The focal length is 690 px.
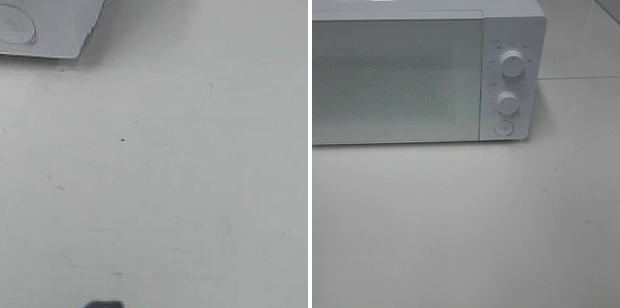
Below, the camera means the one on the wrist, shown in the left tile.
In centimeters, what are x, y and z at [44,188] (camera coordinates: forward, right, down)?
(48.0, -7.2, 2.3)

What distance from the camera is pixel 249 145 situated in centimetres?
49.2

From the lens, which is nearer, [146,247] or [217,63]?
[146,247]

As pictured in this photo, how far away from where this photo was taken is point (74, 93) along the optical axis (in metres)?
0.542

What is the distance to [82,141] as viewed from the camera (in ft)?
1.663

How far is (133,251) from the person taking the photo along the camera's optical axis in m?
0.439

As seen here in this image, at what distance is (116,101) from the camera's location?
53.3cm

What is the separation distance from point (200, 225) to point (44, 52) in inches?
7.47

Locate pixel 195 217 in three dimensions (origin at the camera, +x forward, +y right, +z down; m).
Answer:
(0.452, 0.027, 0.042)

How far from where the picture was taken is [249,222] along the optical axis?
0.446 m

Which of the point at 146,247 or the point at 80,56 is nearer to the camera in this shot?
the point at 146,247

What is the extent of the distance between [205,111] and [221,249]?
12.6cm

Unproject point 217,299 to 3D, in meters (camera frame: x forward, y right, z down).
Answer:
(0.410, 0.038, 0.087)

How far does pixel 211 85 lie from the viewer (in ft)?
1.768

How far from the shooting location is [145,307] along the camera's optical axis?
16.20 inches

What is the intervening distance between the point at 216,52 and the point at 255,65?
3.7 cm

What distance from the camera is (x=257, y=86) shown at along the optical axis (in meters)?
0.534

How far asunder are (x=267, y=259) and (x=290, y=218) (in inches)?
1.40

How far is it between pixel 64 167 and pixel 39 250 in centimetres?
6.9

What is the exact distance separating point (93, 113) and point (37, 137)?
4.3 centimetres
